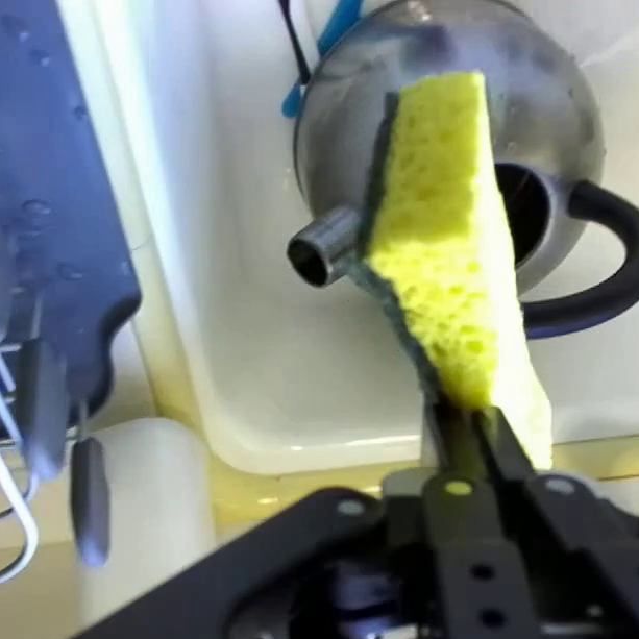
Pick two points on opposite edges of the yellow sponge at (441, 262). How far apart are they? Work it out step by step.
Actual size ≈ 7.3 cm
Edge pixels: (406, 87), (471, 410)
Size in the image = sqrt((471 - 406)^2 + (410 - 87)^2) = 329 px
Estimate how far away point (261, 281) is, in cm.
56.6
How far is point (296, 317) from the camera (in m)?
0.58
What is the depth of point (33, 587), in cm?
48.8
